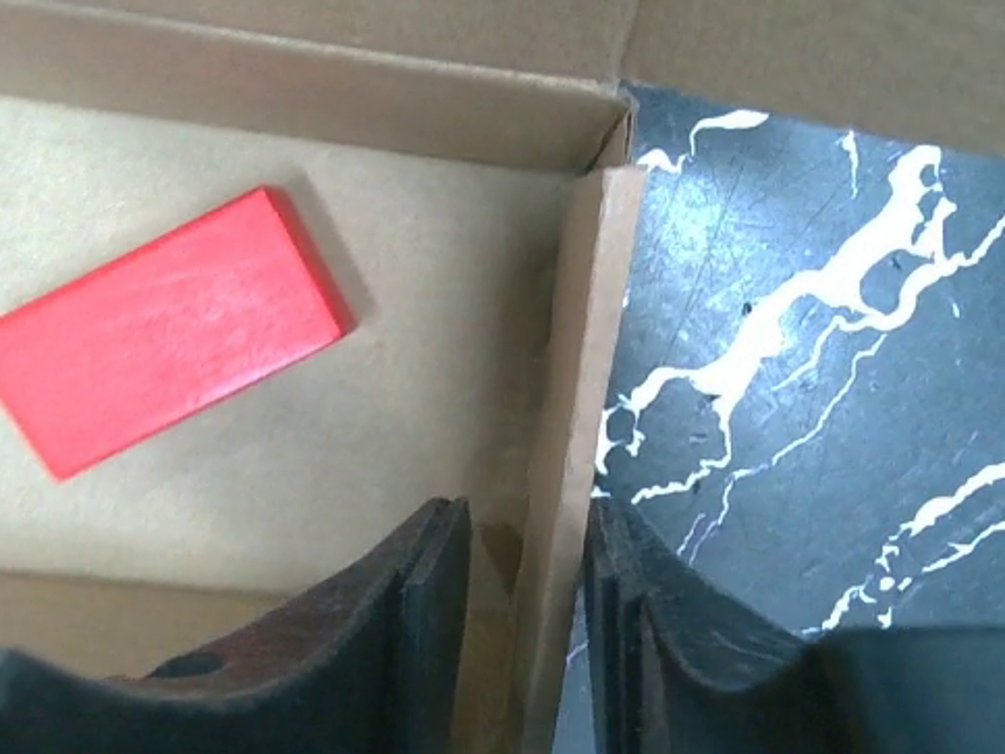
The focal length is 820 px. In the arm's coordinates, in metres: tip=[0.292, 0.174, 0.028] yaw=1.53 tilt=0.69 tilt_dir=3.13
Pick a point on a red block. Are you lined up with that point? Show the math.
Red block: pixel (187, 318)
Going straight down, the gripper lands at: (521, 510)
Error right in the image ≈ -0.055 m
Error up in the image ≈ 0.035 m
Image right, in the arm's axes = (cos(yaw), sin(yaw)) = (cos(1.53), sin(1.53)) = (0.041, 0.999)
Image up, in the arm's axes = (-sin(yaw), cos(yaw)) = (-0.999, 0.041)
Move = error right * image right + error up * image up = -0.055 * (0.041, 0.999) + 0.035 * (-0.999, 0.041) = (-0.037, -0.054) m
Goal = tip + move = (0.292, 0.174) + (-0.037, -0.054) = (0.255, 0.120) m
Distance to move = sqrt((-0.037)^2 + (-0.054)^2) = 0.065 m
Lined up (within 0.02 m)? 0.065 >= 0.02, so no
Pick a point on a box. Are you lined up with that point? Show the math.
Box: pixel (111, 73)
Going straight down, the gripper lands at: (521, 510)
Error right in the image ≈ -0.061 m
Error up in the image ≈ 0.072 m
Image right, in the arm's axes = (cos(yaw), sin(yaw)) = (cos(1.53), sin(1.53)) = (0.041, 0.999)
Image up, in the arm's axes = (-sin(yaw), cos(yaw)) = (-0.999, 0.041)
Move = error right * image right + error up * image up = -0.061 * (0.041, 0.999) + 0.072 * (-0.999, 0.041) = (-0.074, -0.058) m
Goal = tip + move = (0.292, 0.174) + (-0.074, -0.058) = (0.218, 0.116) m
Distance to move = sqrt((-0.074)^2 + (-0.058)^2) = 0.094 m
Lined up (within 0.02 m)? 0.094 >= 0.02, so no
